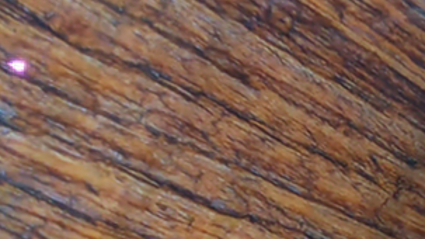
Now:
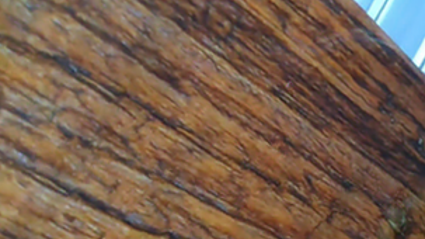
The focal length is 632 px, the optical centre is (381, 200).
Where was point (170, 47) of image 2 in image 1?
[238, 46]
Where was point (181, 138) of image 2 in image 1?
[254, 129]
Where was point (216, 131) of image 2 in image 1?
[285, 120]
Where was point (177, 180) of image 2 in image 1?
[253, 168]
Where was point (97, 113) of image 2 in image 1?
[179, 111]
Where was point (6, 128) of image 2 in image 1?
[102, 131]
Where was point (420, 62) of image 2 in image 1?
out of view
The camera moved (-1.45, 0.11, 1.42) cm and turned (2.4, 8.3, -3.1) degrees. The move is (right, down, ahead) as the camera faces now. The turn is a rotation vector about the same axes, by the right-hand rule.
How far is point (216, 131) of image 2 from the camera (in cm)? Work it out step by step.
In image 1: (285, 120)
Lens distortion: small
With the camera's turn undone = (285, 120) rotated by (-2.4, -8.3, 3.1) degrees = (193, 137)
Shift in x = 193 - 216 = -23 px
Pixels from centre = 193 - 381 = -188 px
Depth = (focal length * move right - pixels from centre * move ahead) / shift = (632 * (-1.45) - (-188) * 1.42) / (-23) = (-916.4 - (-266.96)) / (-23) = -649.44 / (-23) = 28.2 cm
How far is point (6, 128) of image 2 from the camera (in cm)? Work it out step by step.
In image 1: (102, 131)
Lens distortion: small
With the camera's turn undone = (102, 131) rotated by (-2.4, -8.3, 3.1) degrees = (-10, 135)
Shift in x = -10 - 6 = -16 px
Pixels from centre = -10 - 381 = -391 px
Depth = (focal length * move right - pixels from centre * move ahead) / shift = (632 * (-1.45) - (-391) * 1.42) / (-16) = (-916.4 - (-555.22)) / (-16) = -361.18 / (-16) = 22.6 cm
